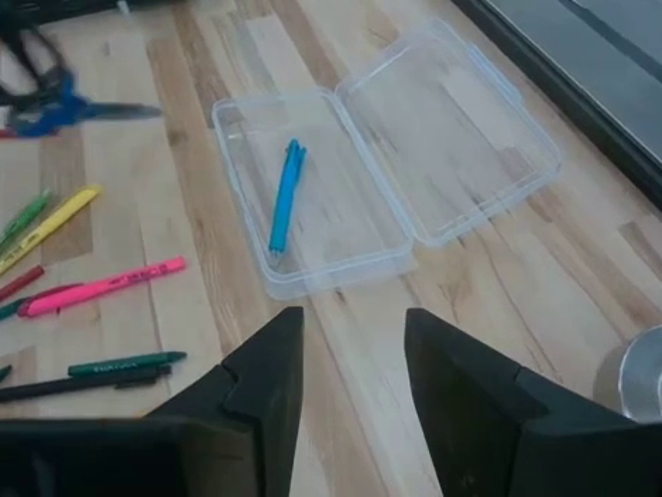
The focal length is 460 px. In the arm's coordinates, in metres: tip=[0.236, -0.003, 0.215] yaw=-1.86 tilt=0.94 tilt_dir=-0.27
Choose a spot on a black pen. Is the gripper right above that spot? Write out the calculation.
Black pen: at (123, 379)
Where the gripper would land: (338, 468)
Offset right in the image ≈ -0.158 m
Offset up in the image ≈ 0.059 m
Image right, in the arm's axes = (cos(yaw), sin(yaw)) = (cos(-1.86), sin(-1.86)) = (-0.285, -0.958)
Image up, in the arm's axes = (-sin(yaw), cos(yaw)) = (0.958, -0.285)
Move = offset right · image right + offset up · image up = -0.158 · (-0.285, -0.958) + 0.059 · (0.958, -0.285) = (0.102, 0.135) m
New position = tip + move = (0.236, -0.003) + (0.102, 0.135) = (0.338, 0.132) m
Distance to move = √(0.102² + 0.135²) = 0.169 m
Lined up (within 0.02 m)? 0.169 ≥ 0.02, so no
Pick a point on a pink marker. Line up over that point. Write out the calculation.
Pink marker: at (76, 292)
Where the gripper would land: (338, 468)
Offset right in the image ≈ -0.213 m
Offset up in the image ≈ 0.130 m
Image right, in the arm's axes = (cos(yaw), sin(yaw)) = (cos(-1.86), sin(-1.86)) = (-0.285, -0.958)
Image up, in the arm's axes = (-sin(yaw), cos(yaw)) = (0.958, -0.285)
Move = offset right · image right + offset up · image up = -0.213 · (-0.285, -0.958) + 0.130 · (0.958, -0.285) = (0.185, 0.167) m
New position = tip + move = (0.236, -0.003) + (0.185, 0.167) = (0.421, 0.164) m
Distance to move = √(0.185² + 0.167²) = 0.249 m
Lined up before the move (within 0.02 m)? 0.249 ≥ 0.02, so no
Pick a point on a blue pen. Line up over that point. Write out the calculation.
Blue pen: at (297, 151)
Where the gripper would land: (338, 468)
Offset right in the image ≈ -0.033 m
Offset up in the image ≈ 0.280 m
Image right, in the arm's axes = (cos(yaw), sin(yaw)) = (cos(-1.86), sin(-1.86)) = (-0.285, -0.958)
Image up, in the arm's axes = (-sin(yaw), cos(yaw)) = (0.958, -0.285)
Move = offset right · image right + offset up · image up = -0.033 · (-0.285, -0.958) + 0.280 · (0.958, -0.285) = (0.278, -0.048) m
New position = tip + move = (0.236, -0.003) + (0.278, -0.048) = (0.514, -0.051) m
Distance to move = √(0.278² + (-0.048)²) = 0.282 m
Lined up before the move (within 0.02 m)? 0.282 ≥ 0.02, so no
